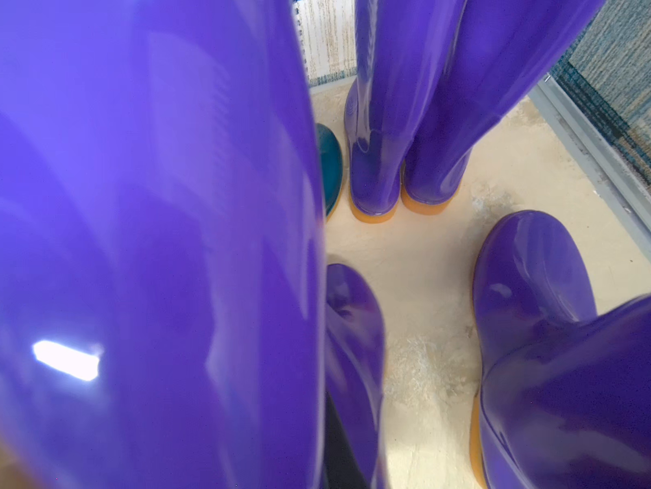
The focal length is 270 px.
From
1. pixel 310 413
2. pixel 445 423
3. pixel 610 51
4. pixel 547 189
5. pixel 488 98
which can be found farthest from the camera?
pixel 610 51

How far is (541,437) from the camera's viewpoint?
149 millimetres

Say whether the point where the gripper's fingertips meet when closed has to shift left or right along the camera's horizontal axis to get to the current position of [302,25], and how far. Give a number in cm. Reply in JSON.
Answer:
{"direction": "left", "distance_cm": 2.7}

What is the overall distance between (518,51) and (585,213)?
24.3 centimetres

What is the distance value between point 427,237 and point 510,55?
187 millimetres

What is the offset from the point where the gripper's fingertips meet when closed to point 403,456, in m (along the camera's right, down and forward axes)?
(0.078, 0.127, 0.160)

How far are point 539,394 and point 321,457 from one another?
148 millimetres

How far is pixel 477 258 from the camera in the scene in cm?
31.8

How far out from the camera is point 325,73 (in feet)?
1.576

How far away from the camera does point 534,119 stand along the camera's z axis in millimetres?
386

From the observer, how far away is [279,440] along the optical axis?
6.5 cm

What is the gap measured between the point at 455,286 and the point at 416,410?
0.123 meters

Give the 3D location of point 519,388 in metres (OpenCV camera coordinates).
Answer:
(0.111, 0.078, 0.172)

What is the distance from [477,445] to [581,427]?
0.445ft

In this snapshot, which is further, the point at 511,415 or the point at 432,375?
the point at 432,375

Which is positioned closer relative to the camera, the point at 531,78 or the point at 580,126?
the point at 531,78

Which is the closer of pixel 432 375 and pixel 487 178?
pixel 432 375

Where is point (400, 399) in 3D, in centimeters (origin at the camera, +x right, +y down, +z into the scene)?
(7.0, 13.9, 27.4)

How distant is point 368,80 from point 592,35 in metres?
0.421

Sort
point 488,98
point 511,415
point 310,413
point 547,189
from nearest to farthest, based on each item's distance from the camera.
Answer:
point 310,413 < point 511,415 < point 488,98 < point 547,189

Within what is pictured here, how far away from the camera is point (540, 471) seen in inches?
5.77

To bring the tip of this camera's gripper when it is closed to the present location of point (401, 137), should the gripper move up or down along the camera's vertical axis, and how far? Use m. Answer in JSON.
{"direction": "up", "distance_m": 0.123}

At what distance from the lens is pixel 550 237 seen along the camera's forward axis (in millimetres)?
284

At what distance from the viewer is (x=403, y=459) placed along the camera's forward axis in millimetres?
255

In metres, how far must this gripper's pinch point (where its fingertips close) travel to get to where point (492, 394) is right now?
0.163

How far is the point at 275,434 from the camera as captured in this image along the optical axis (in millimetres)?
66

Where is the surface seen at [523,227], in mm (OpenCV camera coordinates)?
(190, -15, 287)
